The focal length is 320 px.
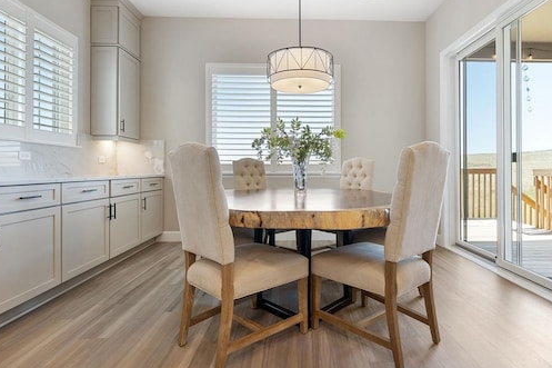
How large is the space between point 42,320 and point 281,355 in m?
1.60

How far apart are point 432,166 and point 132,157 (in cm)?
383

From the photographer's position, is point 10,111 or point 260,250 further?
point 10,111

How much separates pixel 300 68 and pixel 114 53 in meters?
2.54

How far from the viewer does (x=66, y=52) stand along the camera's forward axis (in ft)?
11.1

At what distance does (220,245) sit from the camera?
4.86 feet

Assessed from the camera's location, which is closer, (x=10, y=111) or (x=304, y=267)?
(x=304, y=267)

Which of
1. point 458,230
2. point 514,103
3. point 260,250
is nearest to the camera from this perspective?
point 260,250

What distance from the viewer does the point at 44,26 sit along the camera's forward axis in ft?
10.1

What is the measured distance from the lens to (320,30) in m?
4.11

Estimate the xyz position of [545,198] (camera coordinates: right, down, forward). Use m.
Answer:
(2.62, 0.14, 2.84)

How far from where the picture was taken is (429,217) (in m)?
1.54

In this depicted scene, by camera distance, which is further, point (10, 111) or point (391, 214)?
point (10, 111)

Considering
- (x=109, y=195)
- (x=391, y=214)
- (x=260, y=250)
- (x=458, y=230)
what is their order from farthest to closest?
(x=458, y=230), (x=109, y=195), (x=260, y=250), (x=391, y=214)

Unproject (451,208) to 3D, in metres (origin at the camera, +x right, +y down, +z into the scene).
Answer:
(2.14, 0.29, 3.67)

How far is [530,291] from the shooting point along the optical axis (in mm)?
2305

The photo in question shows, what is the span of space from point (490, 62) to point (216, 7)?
3252 millimetres

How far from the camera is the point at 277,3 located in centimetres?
374

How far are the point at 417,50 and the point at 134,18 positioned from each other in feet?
12.1

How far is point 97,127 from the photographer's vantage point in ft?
12.5

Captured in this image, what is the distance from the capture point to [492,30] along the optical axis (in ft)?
9.34

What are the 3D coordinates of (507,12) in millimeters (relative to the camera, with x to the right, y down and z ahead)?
(2038, -1508, 2543)

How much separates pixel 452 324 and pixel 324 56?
208 centimetres
